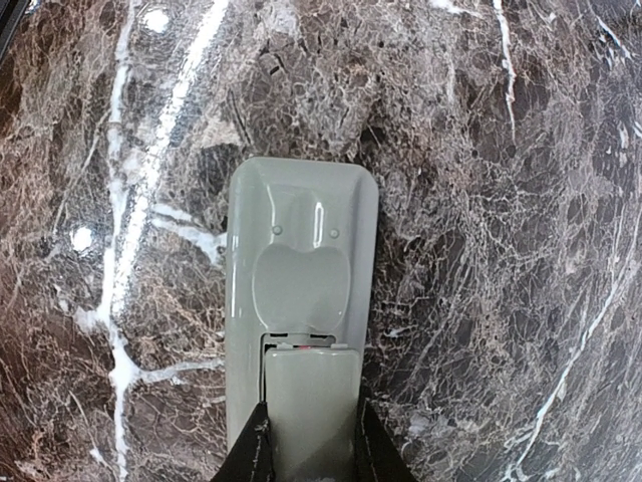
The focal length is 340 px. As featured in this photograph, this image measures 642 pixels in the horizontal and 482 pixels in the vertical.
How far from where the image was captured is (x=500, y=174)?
132 millimetres

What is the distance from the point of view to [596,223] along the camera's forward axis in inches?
5.56

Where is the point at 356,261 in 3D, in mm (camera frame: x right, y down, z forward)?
(14, 6, 109)

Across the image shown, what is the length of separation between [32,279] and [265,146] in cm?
11.6

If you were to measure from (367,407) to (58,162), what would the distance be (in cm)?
14.4

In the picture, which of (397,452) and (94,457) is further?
(94,457)

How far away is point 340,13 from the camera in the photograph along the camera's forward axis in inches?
4.66

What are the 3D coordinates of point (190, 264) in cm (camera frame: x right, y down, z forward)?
(-4.5, 0.8, 12.2)

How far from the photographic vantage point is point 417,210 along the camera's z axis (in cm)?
12.9

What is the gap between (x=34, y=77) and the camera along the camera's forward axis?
105 mm

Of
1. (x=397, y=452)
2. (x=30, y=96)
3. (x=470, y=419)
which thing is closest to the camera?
(x=397, y=452)

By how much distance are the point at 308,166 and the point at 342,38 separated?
0.197 feet

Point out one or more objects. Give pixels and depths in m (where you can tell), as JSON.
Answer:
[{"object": "remote control", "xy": [302, 252], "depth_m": 0.104}, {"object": "red battery", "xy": [306, 347]}, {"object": "grey battery cover", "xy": [309, 393], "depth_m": 0.079}]

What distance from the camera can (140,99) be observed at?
113 mm

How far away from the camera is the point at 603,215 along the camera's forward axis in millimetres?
142

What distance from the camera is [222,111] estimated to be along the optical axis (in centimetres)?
11.8

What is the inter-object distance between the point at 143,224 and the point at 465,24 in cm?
16.2

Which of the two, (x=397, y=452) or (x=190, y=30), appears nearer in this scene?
(x=397, y=452)
